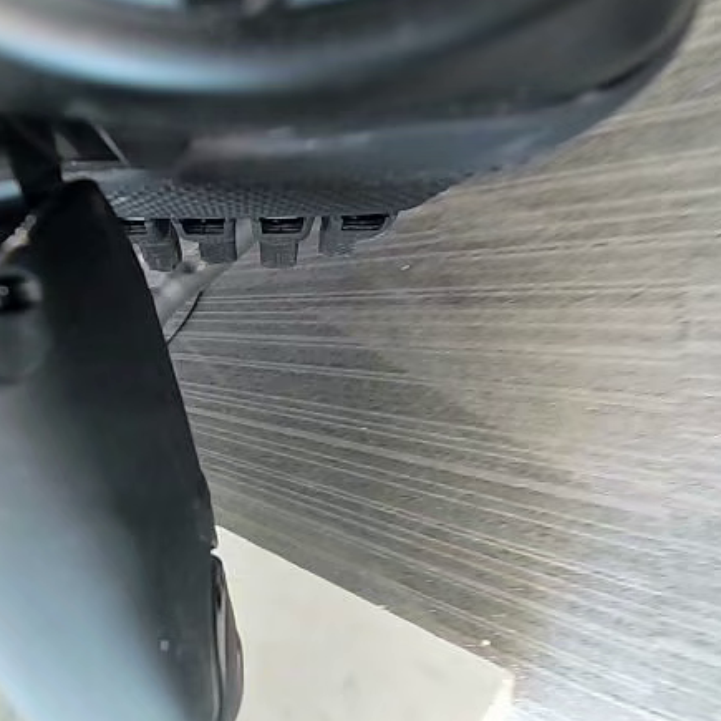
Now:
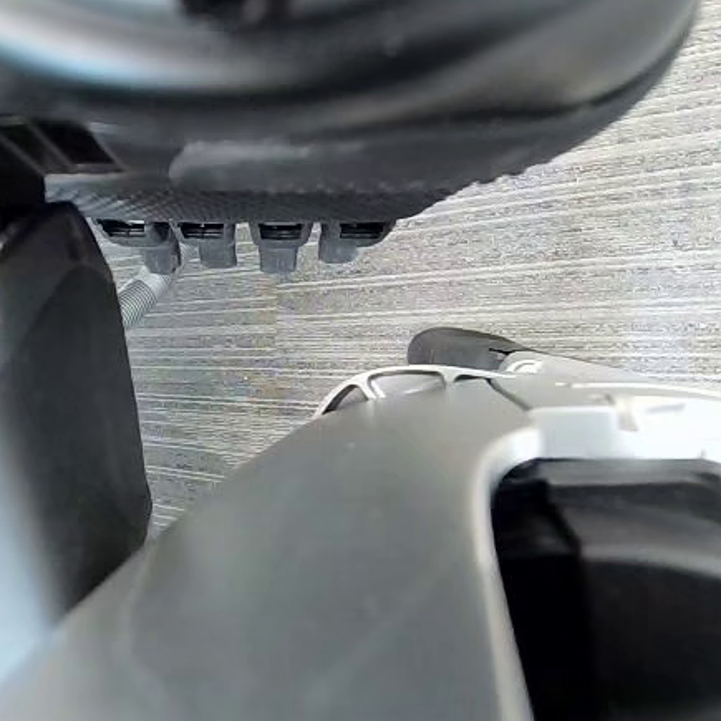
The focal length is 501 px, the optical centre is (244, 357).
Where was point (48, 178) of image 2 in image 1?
on the gripper
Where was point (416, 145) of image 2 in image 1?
on the gripper
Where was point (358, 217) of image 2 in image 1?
on the gripper
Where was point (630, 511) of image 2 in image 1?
out of view
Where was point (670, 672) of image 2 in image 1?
out of view
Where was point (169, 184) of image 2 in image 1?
on the gripper
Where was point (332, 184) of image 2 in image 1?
on the gripper
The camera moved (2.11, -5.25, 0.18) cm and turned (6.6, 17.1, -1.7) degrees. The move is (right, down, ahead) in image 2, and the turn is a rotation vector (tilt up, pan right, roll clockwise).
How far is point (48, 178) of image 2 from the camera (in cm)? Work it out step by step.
Same point in image 1: it moves with the camera, so can't triangulate
Depth by eye ≈ 6.7 cm
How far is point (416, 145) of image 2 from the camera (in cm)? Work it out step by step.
Same point in image 1: it moves with the camera, so can't triangulate
Depth by eye ≈ 5.6 cm
